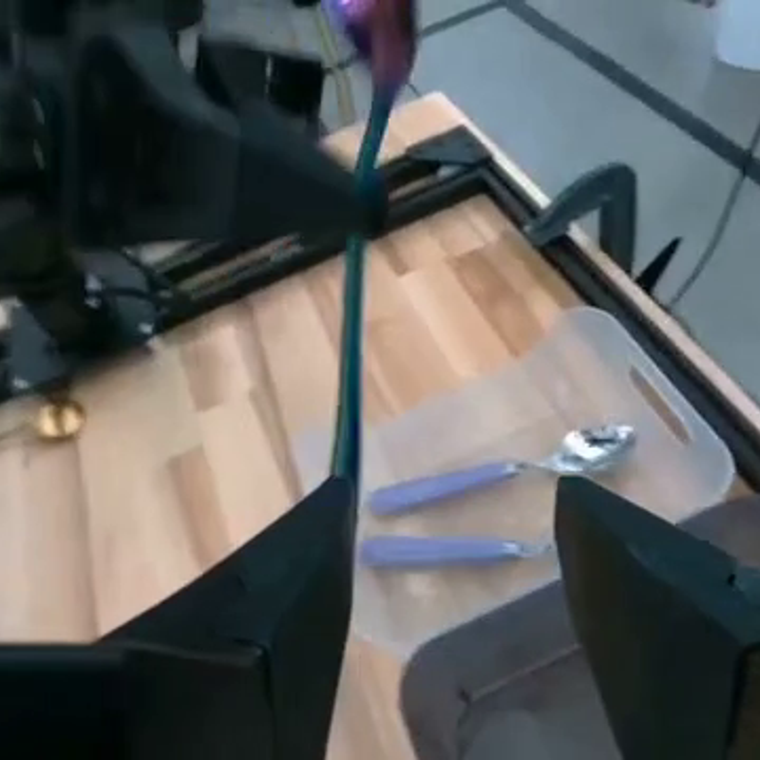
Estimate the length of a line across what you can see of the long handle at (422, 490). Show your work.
Actual size ≈ 9.0 cm
Edges: (371, 507), (509, 462)
Size in pixels = √((509 − 371)² + (507 − 462)²) = 145 px
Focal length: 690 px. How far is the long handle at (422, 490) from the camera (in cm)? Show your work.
Distance from the camera = focal length × actual size ÷ size in pixels = 690 × 9.0 ÷ 145 = 42.8 cm
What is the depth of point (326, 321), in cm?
54.6
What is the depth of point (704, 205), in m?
1.73
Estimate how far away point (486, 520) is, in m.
0.41
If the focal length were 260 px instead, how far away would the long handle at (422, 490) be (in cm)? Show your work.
Distance from the camera = focal length × actual size ÷ size in pixels = 260 × 9.0 ÷ 145 = 16.1 cm
